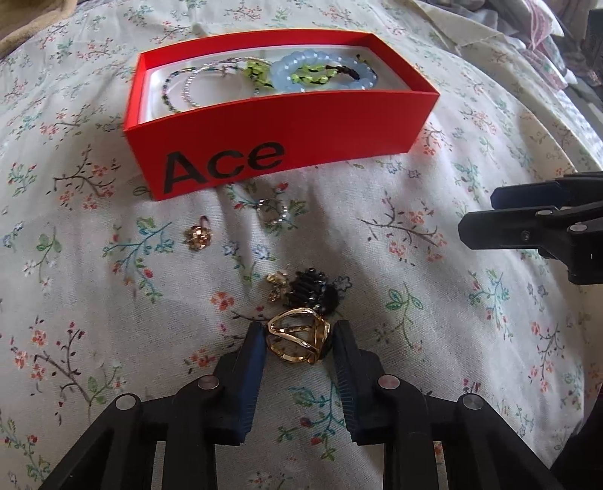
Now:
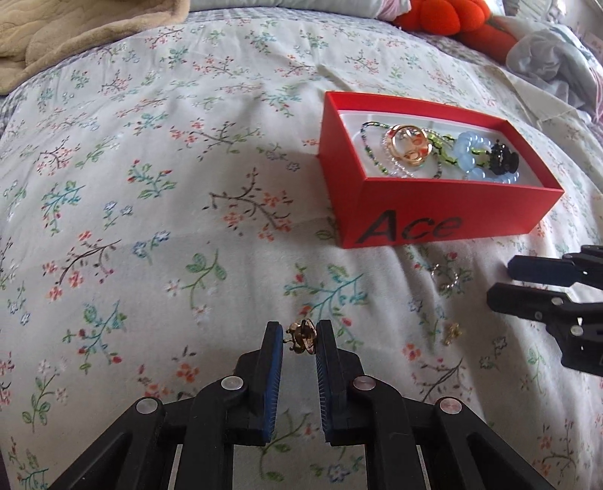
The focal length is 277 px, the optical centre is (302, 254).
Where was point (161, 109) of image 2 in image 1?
[39, 108]
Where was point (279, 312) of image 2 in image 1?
[99, 273]
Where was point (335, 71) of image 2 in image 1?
[207, 26]
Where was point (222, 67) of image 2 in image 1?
[103, 49]
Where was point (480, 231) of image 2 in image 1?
[322, 154]
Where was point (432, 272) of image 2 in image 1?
[258, 209]
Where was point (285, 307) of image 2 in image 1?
[103, 268]
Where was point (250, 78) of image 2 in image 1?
[125, 53]
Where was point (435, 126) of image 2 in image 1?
[268, 54]
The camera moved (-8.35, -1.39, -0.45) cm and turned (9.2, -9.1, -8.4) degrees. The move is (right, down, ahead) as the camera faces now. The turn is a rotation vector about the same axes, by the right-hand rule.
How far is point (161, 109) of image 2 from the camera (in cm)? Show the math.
Same point in image 1: (39, 108)
Lens distortion: too large to triangulate
Depth ≈ 23.0 cm
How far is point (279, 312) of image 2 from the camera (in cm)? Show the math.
Same point in image 1: (99, 273)
Lens distortion: too large to triangulate
Depth ≈ 14.1 cm
